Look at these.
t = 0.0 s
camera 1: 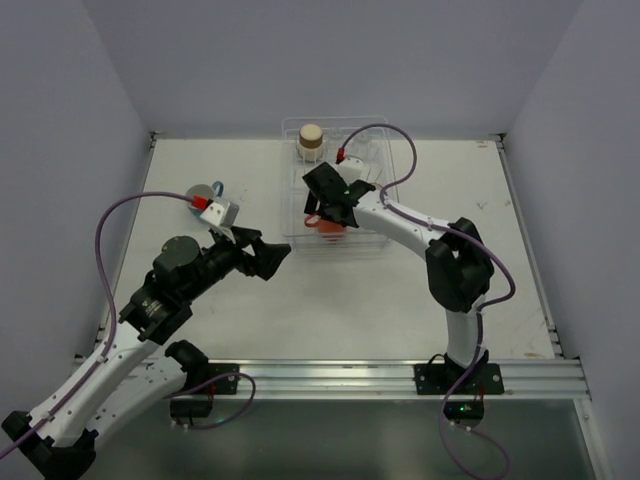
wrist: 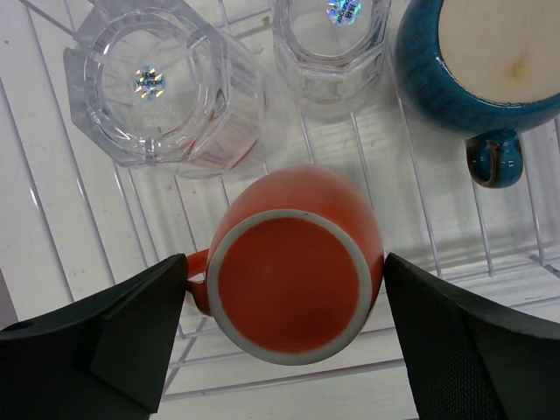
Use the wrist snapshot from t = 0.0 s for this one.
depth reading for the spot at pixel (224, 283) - 11.7 centimetres
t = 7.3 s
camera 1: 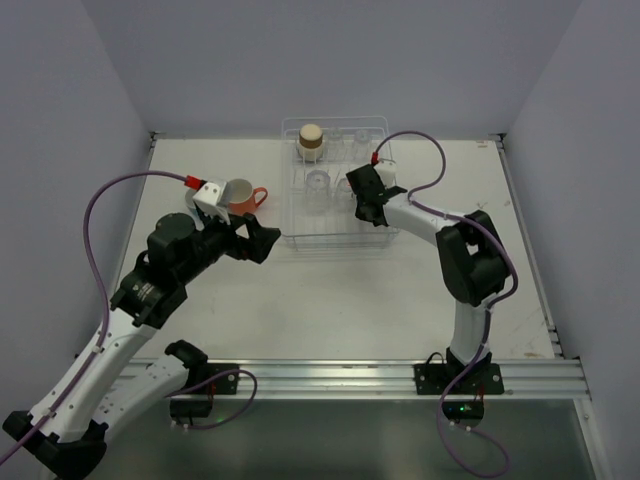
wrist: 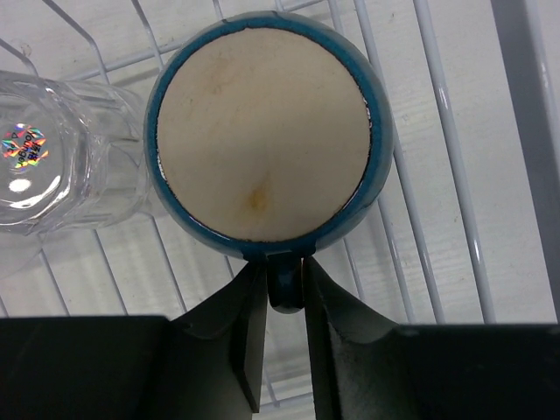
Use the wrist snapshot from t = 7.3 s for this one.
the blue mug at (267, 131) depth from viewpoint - 9.9 centimetres
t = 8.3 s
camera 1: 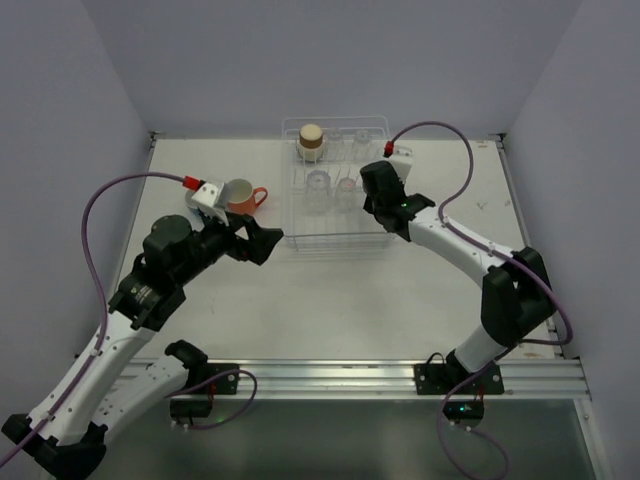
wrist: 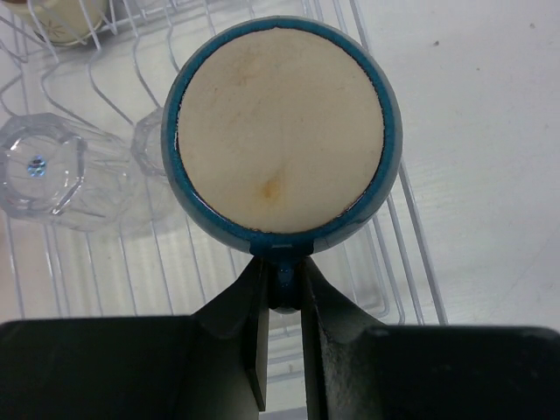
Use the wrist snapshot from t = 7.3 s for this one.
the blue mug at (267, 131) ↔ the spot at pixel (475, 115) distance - 13.3 centimetres
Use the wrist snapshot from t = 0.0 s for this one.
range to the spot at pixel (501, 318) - 7.9 centimetres
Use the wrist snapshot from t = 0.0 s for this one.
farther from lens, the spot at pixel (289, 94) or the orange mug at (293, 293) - The spot at pixel (289, 94)
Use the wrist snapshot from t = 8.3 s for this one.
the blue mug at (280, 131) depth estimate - 10.1 centimetres
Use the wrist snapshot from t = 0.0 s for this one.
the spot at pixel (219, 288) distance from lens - 11.8 centimetres
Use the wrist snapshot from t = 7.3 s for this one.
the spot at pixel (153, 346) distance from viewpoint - 3.4 centimetres
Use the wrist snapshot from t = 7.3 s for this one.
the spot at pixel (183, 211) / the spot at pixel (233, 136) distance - 2.7 centimetres
